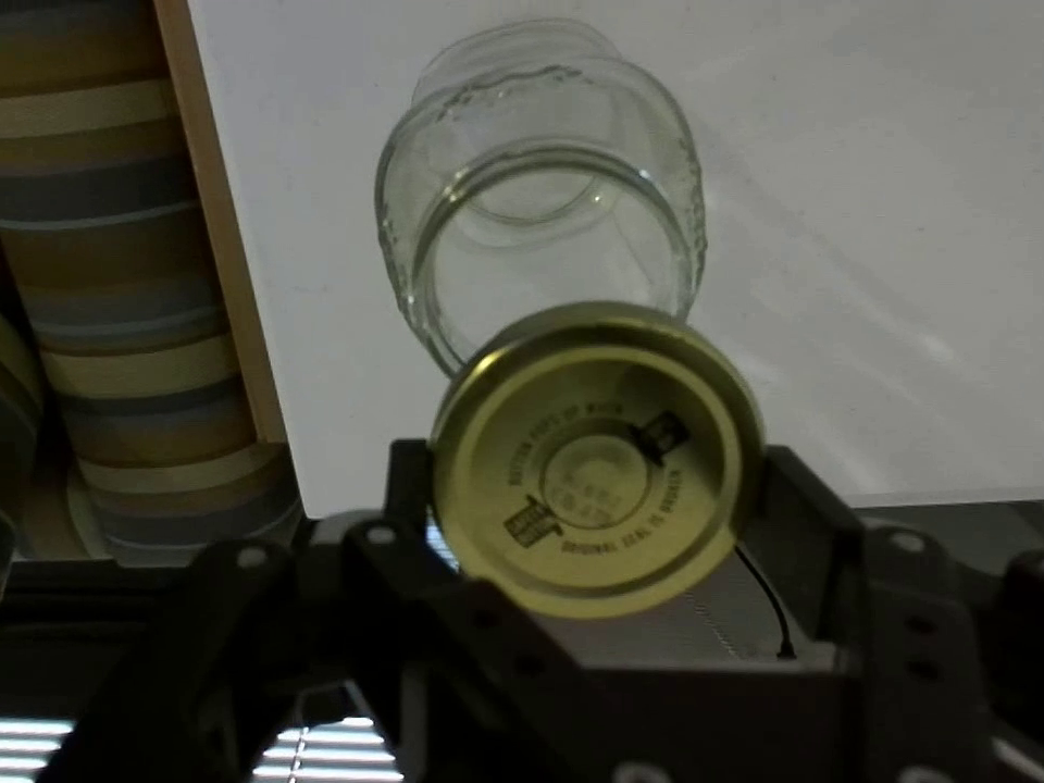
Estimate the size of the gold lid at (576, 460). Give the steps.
Real span ≈ 6.3 cm
Opposite edges: (432, 465), (762, 454)
Span in pixels = √((762 − 432)² + (465 − 454)²) = 330 px
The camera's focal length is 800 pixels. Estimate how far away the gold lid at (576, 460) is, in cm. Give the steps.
Distance = focal length × real span / span in pixels = 800 × 6.3 / 330 = 15.3 cm
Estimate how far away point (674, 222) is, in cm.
16.4
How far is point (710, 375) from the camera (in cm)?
14.9
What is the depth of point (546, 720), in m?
0.077
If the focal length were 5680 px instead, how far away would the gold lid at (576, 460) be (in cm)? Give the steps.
Distance = focal length × real span / span in pixels = 5680 × 6.3 / 330 = 108.4 cm
